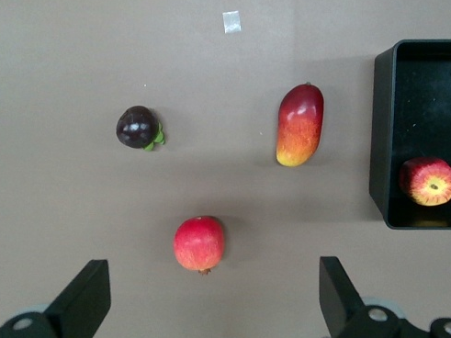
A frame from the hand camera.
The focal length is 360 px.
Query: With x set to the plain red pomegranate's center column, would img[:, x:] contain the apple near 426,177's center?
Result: Yes.
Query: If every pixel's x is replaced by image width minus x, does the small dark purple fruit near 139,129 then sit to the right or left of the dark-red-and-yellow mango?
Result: Right.
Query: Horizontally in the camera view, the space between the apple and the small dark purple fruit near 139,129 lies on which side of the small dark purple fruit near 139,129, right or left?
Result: Right.
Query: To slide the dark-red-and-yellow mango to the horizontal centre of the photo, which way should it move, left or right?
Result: Left.
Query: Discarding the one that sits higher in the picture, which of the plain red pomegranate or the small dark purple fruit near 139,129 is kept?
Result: The plain red pomegranate.
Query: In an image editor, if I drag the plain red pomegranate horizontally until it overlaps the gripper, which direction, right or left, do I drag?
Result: Right.
